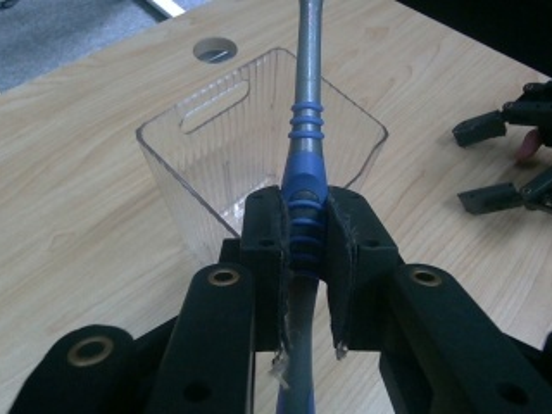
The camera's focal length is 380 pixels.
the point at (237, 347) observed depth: 5.5 centimeters
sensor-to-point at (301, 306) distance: 10.0 centimeters
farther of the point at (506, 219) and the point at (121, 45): The point at (121, 45)
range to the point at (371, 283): 7.8 centimeters
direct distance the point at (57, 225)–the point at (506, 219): 36.1 centimeters
